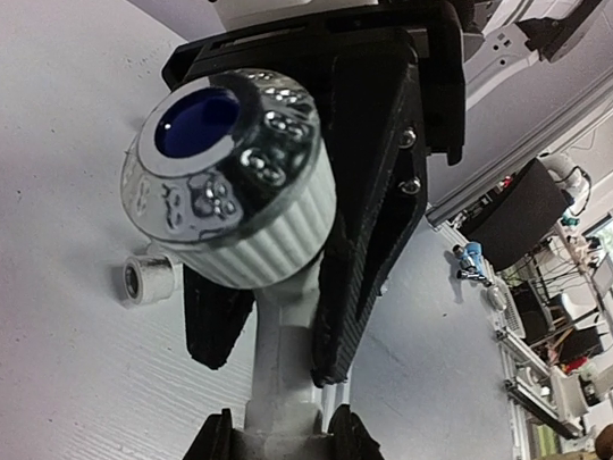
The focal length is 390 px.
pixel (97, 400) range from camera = 224 millimeters.
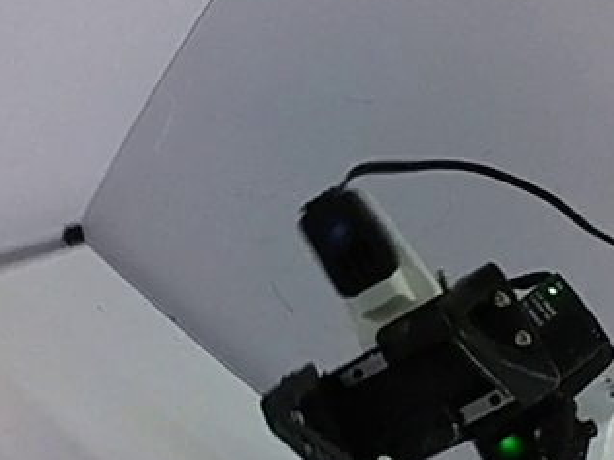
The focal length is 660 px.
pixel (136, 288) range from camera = 917 millimeters.
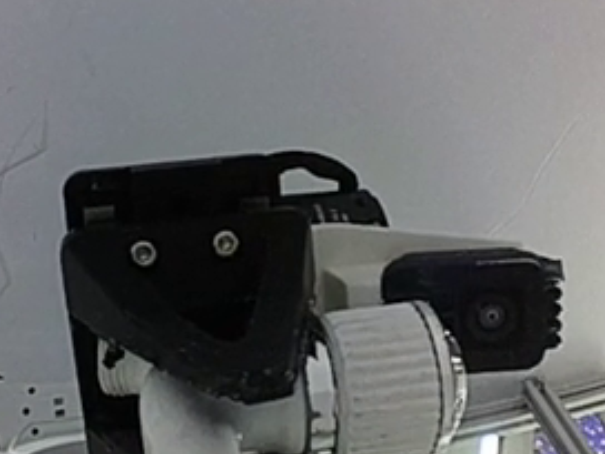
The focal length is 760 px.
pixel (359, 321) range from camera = 166 millimeters.
